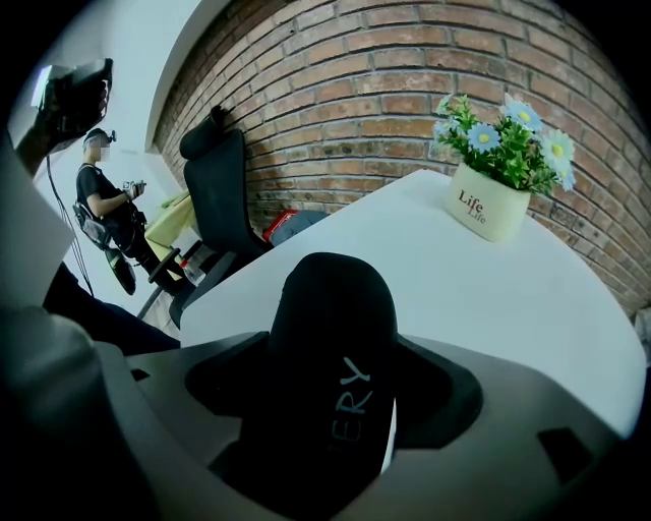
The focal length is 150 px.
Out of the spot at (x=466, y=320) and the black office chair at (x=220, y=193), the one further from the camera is the black office chair at (x=220, y=193).
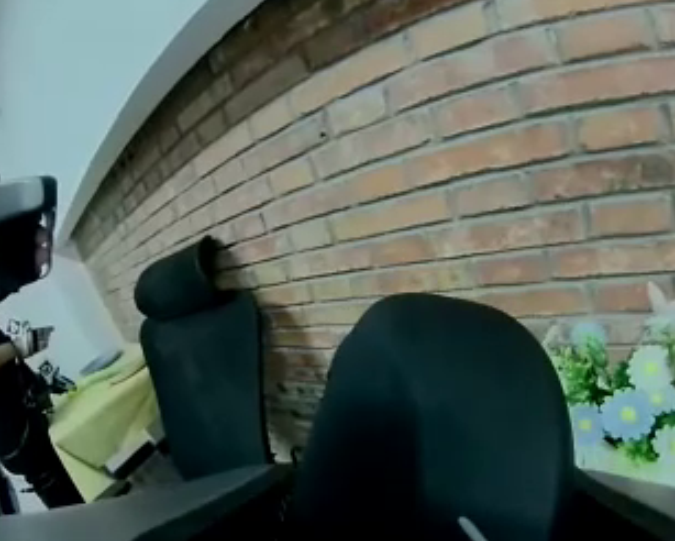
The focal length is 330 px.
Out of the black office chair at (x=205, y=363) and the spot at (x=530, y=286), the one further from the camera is the black office chair at (x=205, y=363).
